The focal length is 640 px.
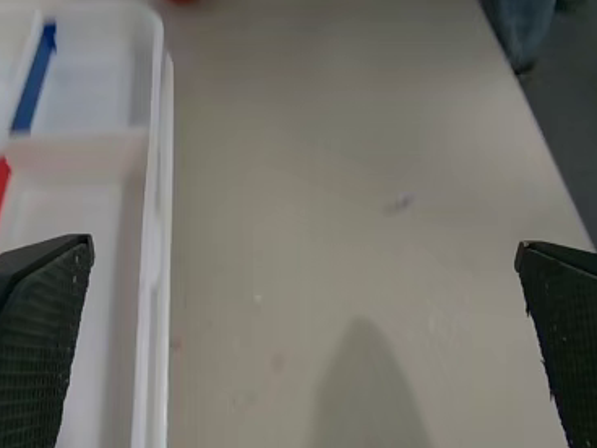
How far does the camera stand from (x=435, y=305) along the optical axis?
14.8 centimetres

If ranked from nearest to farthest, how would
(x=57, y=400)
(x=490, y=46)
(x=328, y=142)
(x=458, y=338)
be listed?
(x=57, y=400)
(x=458, y=338)
(x=328, y=142)
(x=490, y=46)

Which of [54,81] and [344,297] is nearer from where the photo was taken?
[344,297]

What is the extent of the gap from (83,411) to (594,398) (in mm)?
86

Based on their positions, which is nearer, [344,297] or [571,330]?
[571,330]

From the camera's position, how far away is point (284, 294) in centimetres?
14.7

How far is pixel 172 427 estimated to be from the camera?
0.123 meters

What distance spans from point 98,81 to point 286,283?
0.088m

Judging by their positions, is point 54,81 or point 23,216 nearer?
point 23,216

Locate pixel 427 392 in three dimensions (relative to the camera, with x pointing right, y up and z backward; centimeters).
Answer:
(2.6, -3.4, -13.3)

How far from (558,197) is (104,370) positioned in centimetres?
12.5

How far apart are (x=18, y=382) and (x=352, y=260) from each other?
0.095 metres

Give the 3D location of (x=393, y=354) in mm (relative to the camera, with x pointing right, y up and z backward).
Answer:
(20, -28, -139)

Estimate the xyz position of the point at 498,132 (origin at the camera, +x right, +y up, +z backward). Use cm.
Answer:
(5.9, 2.7, -19.4)

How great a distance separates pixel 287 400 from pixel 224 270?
0.118ft

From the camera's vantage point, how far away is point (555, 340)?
0.093 meters

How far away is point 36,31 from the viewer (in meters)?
0.188

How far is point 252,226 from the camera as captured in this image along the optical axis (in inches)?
6.33

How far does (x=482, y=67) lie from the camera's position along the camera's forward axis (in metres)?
0.216

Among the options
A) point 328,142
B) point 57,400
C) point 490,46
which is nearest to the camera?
point 57,400

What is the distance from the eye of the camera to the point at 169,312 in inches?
5.58

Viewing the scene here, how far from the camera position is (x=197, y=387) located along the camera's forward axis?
0.425 feet
